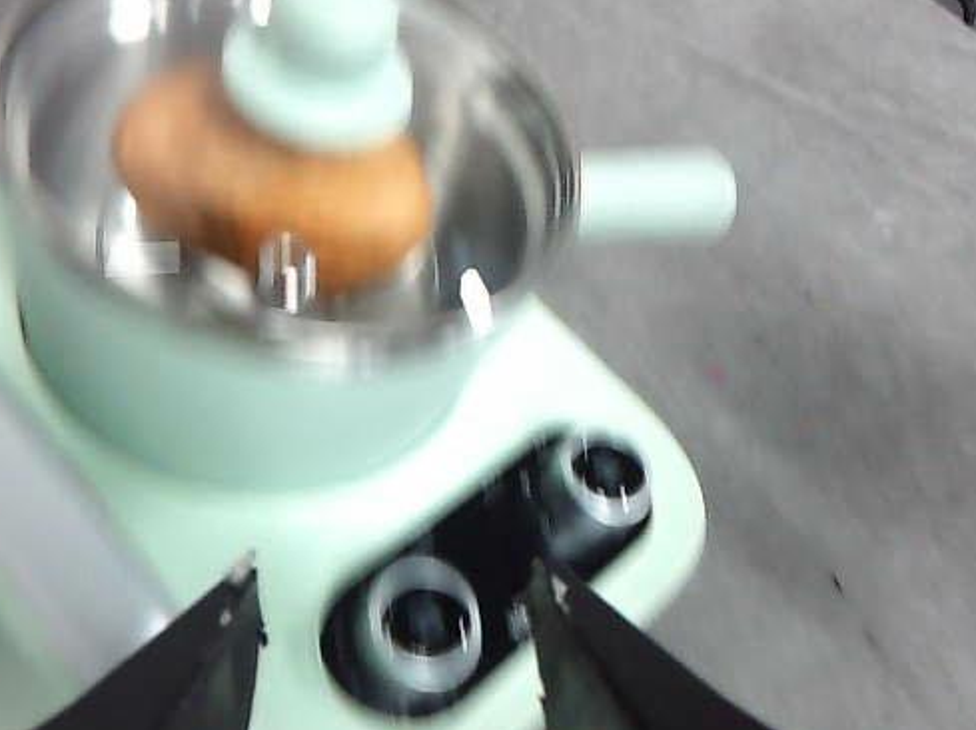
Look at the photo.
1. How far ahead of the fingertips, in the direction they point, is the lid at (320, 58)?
Around 5.1in
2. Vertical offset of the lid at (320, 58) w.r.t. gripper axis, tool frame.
2.6in up
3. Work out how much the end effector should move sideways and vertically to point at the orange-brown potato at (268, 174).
1.4in left, 1.4in up
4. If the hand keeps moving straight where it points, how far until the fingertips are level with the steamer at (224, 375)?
Around 3.9in
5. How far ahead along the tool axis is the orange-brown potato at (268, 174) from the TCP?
Around 5.8in
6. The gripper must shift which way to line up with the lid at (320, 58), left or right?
Left
